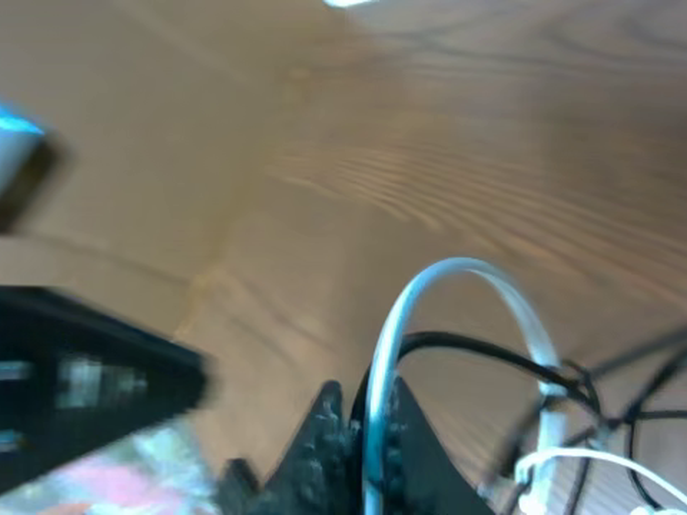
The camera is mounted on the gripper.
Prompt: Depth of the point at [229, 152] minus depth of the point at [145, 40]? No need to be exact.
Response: The point at [229, 152] sits 0.13m further back.

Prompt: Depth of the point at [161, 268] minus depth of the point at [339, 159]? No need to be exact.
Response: The point at [161, 268] sits 0.15m further back.

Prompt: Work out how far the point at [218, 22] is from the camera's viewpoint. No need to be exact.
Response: It's roughly 0.79m from the lens.

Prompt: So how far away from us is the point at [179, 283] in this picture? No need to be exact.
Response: I'd say 0.88m.

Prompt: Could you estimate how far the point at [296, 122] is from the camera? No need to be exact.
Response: About 0.84m from the camera.

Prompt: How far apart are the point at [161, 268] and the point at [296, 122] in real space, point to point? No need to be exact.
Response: About 0.36m, straight-line.

